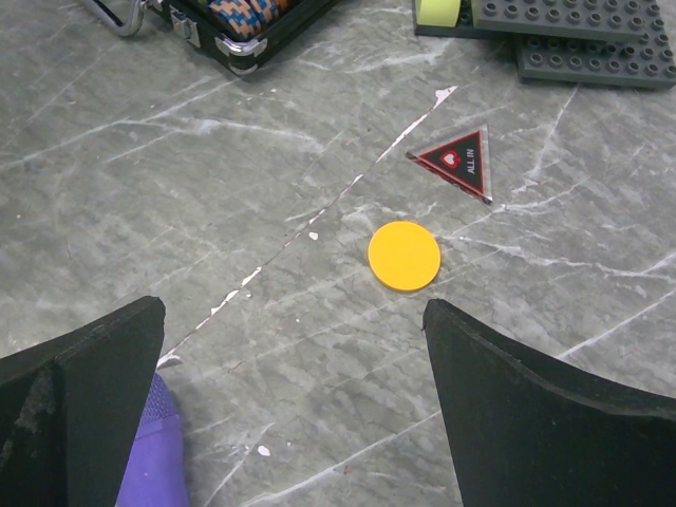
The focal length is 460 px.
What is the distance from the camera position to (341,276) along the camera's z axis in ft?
1.03

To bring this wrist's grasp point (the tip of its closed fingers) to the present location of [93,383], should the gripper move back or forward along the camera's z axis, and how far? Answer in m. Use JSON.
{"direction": "back", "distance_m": 0.050}

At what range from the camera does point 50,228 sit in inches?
12.07

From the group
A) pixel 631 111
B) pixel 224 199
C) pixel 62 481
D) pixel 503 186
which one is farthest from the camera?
pixel 631 111

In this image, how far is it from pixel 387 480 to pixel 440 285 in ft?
0.42

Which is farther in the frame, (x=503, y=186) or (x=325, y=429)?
(x=503, y=186)

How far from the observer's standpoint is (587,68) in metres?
0.37

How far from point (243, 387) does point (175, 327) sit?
0.193 ft

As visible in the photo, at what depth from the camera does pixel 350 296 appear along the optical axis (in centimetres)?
31.0

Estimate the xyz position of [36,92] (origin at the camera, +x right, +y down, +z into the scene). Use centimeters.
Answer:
(-23.7, -12.7, 34.2)

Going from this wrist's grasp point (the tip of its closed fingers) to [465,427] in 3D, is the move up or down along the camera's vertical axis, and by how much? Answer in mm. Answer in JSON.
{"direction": "down", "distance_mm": 24}

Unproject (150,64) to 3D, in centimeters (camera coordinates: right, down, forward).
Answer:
(-15.2, -15.3, 36.0)

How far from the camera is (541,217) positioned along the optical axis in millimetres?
343

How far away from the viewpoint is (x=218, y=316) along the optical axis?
298 millimetres

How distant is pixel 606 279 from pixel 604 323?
3.2cm

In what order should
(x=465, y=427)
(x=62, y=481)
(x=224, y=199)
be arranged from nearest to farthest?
(x=62, y=481)
(x=465, y=427)
(x=224, y=199)

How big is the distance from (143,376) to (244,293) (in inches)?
6.90

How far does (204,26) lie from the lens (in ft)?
1.08

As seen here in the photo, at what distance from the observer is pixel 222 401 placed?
0.919 ft

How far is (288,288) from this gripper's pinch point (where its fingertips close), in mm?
161

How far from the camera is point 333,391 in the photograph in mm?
288

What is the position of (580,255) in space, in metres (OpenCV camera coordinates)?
(0.172, 0.001, 0.336)

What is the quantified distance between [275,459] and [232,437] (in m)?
0.03

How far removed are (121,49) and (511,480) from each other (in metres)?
0.41

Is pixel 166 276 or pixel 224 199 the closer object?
pixel 166 276

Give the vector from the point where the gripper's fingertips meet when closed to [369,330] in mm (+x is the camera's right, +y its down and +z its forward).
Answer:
(35, 32, 155)

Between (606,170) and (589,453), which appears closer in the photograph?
(589,453)
